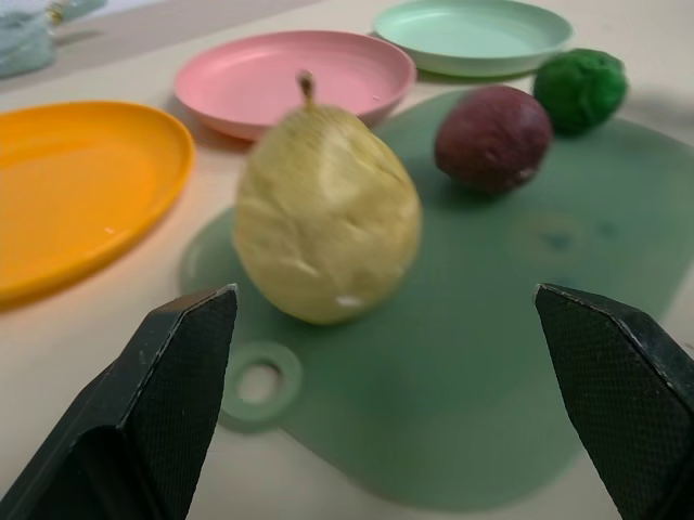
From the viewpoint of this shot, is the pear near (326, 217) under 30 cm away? Yes
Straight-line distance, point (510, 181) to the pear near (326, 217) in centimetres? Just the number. 12.3
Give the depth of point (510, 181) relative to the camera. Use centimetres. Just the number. 21.9
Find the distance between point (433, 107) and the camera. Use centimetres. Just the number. 34.0
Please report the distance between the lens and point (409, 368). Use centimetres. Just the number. 17.0
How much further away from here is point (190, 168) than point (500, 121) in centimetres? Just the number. 4.8
